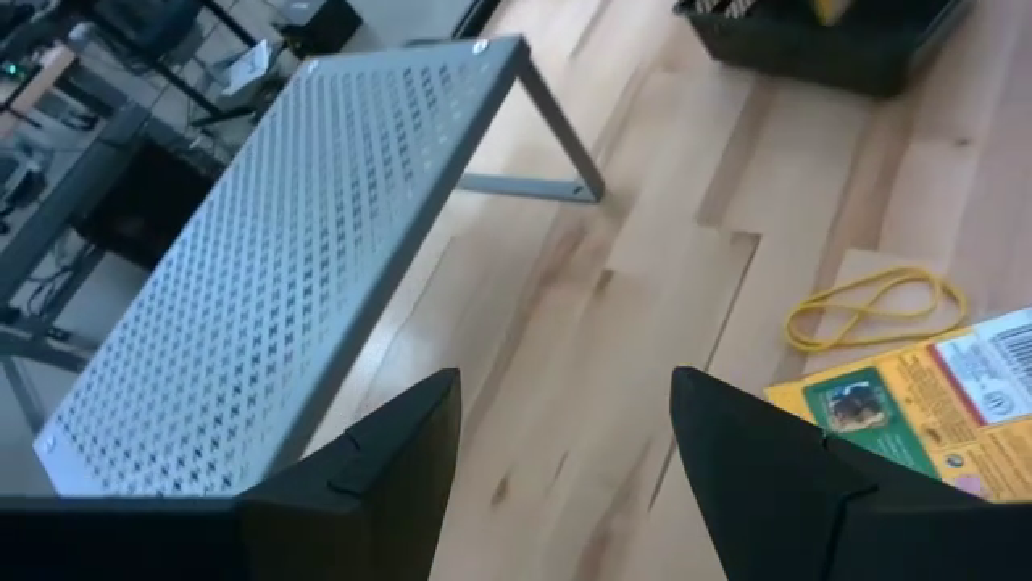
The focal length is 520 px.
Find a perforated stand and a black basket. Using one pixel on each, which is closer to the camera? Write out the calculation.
Perforated stand: at (195, 404), depth ~ 25.6 cm
Black basket: at (861, 55), depth ~ 28.7 cm
Depths: 25.6 < 28.7
Closer: perforated stand
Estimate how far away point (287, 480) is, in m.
0.061
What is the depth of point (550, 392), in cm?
32.1
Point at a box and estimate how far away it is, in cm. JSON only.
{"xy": [929, 402], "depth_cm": 22.0}
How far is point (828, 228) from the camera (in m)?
0.286
